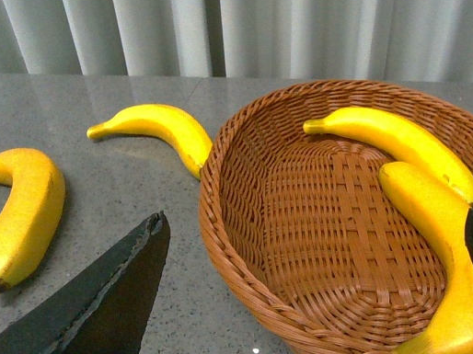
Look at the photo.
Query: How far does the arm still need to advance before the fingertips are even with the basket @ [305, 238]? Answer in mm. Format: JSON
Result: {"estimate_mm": 137}
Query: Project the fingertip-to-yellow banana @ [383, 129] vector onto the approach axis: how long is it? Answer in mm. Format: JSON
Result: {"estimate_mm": 261}
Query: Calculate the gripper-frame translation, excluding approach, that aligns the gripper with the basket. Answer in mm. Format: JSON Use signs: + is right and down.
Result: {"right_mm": 15, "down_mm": 146}
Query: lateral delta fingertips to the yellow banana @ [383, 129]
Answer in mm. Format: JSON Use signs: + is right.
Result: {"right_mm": 103}
